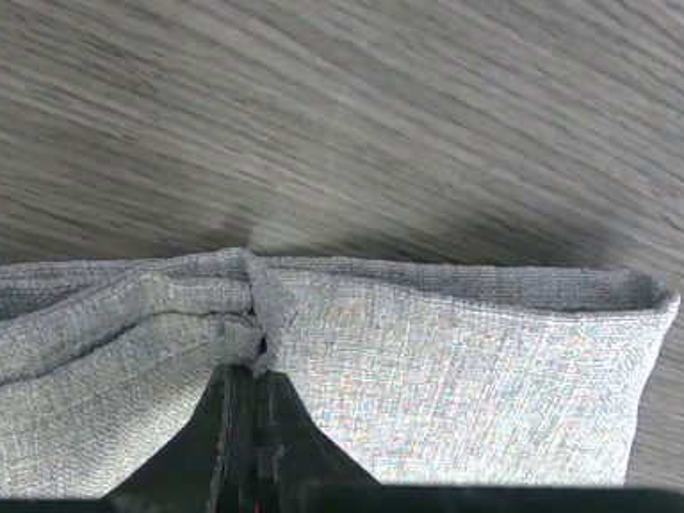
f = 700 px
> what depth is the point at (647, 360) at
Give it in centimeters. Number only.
17.3
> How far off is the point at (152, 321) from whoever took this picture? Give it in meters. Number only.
0.139
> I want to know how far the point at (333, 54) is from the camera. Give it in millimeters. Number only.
134
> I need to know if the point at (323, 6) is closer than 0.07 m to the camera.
Nope.
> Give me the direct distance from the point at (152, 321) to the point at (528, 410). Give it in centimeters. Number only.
9.4
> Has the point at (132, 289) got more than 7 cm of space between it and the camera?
Yep.
